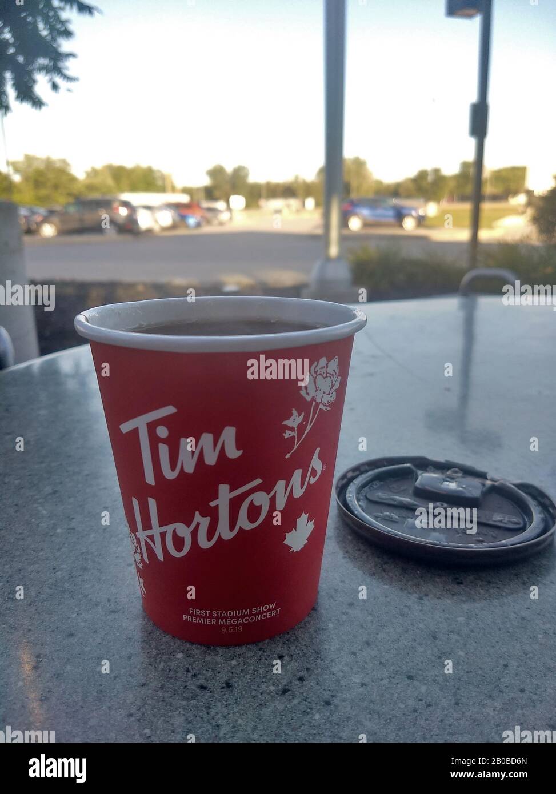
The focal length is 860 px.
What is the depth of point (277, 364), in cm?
23.6
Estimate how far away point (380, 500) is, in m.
0.335
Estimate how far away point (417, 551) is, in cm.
29.9
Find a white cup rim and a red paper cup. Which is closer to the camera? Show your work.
White cup rim: pixel (217, 309), depth: about 28.9 cm
Red paper cup: pixel (223, 456), depth: about 24.1 cm
Comparison: 24.1 < 28.9
Answer: red paper cup
